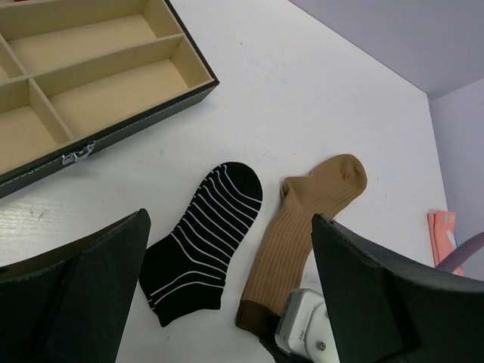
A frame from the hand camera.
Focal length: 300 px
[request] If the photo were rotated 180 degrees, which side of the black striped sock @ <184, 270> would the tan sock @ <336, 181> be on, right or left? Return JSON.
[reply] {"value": "left"}
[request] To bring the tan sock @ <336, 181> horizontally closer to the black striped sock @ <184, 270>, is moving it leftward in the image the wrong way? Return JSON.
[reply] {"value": "no"}
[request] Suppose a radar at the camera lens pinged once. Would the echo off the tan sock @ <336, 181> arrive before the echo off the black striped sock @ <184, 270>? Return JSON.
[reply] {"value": "no"}
